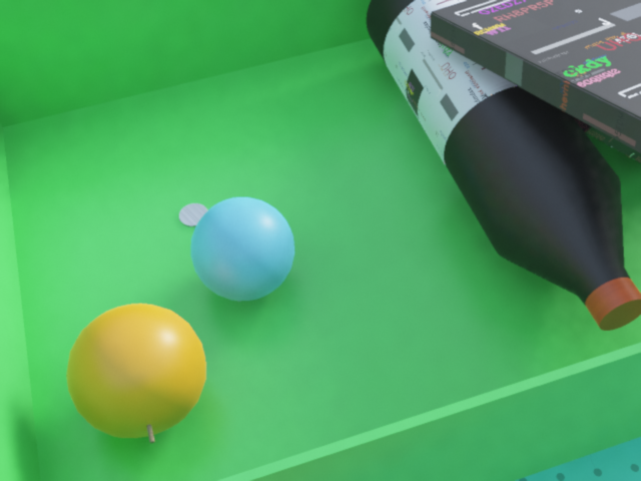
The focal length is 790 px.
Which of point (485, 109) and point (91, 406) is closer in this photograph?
point (91, 406)

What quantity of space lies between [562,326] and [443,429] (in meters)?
0.182

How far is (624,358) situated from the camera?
0.359 m

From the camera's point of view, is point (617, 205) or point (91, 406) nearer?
point (91, 406)

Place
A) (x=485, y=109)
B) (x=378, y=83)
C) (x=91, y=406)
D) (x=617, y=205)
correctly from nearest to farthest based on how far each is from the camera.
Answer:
(x=91, y=406), (x=617, y=205), (x=485, y=109), (x=378, y=83)

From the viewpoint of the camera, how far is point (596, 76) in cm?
44.6

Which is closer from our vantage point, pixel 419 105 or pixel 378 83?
pixel 419 105

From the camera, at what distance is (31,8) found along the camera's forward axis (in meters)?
0.569

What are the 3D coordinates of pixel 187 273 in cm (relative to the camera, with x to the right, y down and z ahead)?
(-9.1, 2.2, 54.2)

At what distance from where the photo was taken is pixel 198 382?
0.442 m

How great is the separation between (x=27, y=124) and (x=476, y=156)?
1.194ft

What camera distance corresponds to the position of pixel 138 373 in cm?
41.6

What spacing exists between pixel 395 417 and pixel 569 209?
0.524ft

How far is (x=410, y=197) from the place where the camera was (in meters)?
0.575

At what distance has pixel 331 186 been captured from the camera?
58.5cm

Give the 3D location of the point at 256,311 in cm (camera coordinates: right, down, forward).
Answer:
(-4.2, 4.6, 52.0)

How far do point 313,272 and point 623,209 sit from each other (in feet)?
0.736

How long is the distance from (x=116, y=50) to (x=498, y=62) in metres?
0.300

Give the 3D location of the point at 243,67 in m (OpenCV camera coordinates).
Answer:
(-0.065, -0.146, 0.670)

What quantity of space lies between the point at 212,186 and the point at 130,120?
0.340 feet

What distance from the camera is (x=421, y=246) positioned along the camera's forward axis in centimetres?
54.8

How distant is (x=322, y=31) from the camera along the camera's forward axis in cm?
66.7

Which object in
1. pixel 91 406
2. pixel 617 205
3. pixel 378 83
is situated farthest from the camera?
pixel 378 83
